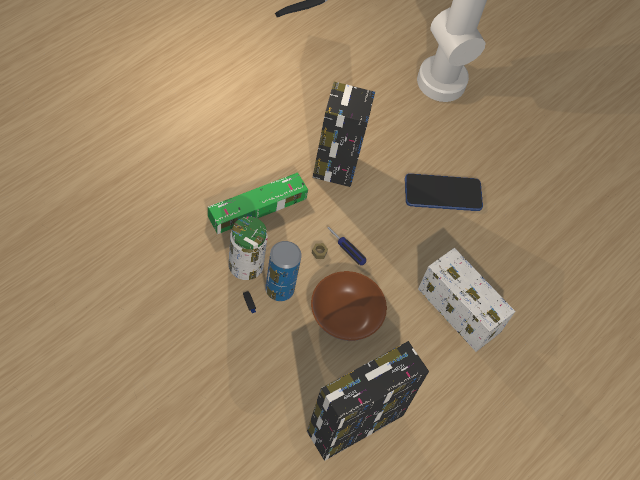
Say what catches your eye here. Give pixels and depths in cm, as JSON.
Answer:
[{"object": "can", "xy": [283, 270], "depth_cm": 156.3}, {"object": "box", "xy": [342, 133], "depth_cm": 167.0}]

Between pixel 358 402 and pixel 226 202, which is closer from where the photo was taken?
pixel 358 402

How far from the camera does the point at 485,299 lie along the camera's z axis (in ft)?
5.300

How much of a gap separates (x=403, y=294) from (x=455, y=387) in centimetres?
19.5

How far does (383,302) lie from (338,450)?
0.279m

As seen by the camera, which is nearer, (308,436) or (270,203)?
(308,436)

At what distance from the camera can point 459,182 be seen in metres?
1.834

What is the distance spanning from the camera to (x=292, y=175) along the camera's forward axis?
1764mm

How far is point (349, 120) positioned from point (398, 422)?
52.9cm

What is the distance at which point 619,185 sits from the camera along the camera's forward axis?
6.190 ft

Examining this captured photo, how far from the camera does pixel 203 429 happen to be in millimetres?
1537

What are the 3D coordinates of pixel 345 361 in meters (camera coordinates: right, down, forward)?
(0.045, 0.212, 1.626)

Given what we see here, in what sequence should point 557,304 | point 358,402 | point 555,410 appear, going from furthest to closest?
point 557,304 > point 555,410 > point 358,402

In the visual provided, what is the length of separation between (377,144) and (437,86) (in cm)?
18.3

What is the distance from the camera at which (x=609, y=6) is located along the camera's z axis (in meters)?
2.139

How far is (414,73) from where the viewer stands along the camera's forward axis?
197.1cm

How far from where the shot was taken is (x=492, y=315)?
5.254ft

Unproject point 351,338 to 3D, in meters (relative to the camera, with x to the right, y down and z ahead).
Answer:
(0.055, 0.172, 1.626)
